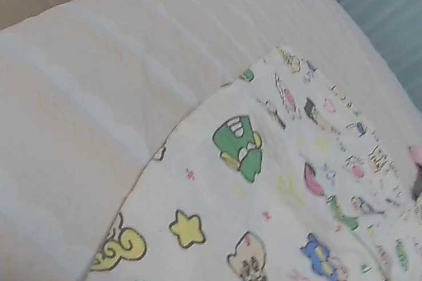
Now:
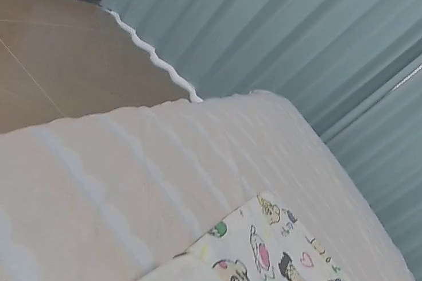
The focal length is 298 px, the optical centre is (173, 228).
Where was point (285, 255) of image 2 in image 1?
[308, 100]
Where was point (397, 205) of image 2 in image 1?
[416, 66]
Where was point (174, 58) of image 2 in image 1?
out of view
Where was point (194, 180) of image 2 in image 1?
[217, 33]
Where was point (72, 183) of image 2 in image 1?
[116, 42]
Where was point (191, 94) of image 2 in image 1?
out of view
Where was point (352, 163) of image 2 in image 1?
[368, 22]
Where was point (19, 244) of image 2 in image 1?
[89, 92]
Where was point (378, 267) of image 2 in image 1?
[398, 122]
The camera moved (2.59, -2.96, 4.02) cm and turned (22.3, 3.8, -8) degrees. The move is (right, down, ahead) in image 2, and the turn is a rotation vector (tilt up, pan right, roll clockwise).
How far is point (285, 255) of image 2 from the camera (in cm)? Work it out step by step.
Match in image 1: (308, 100)
Lens distortion: too large to triangulate
Depth by eye ≈ 34.7 cm
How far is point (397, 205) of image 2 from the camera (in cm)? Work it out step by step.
Match in image 1: (416, 66)
Lens distortion: too large to triangulate
Depth by eye ≈ 138.8 cm
